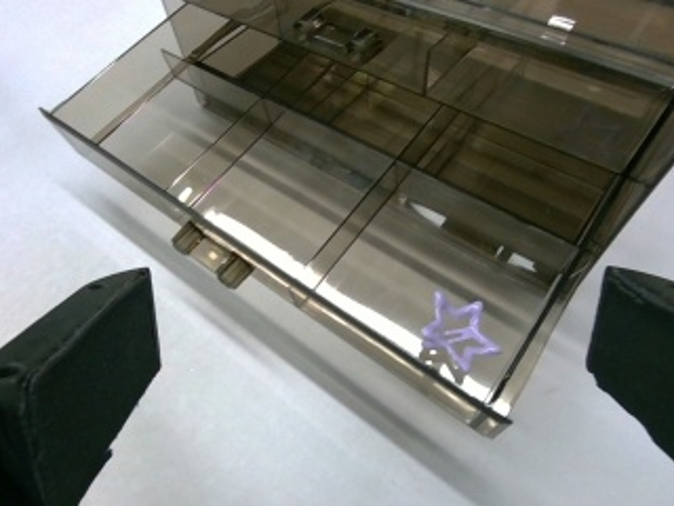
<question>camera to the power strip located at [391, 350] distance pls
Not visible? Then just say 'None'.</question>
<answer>None</answer>
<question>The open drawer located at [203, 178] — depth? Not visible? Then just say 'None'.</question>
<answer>10.0 in</answer>
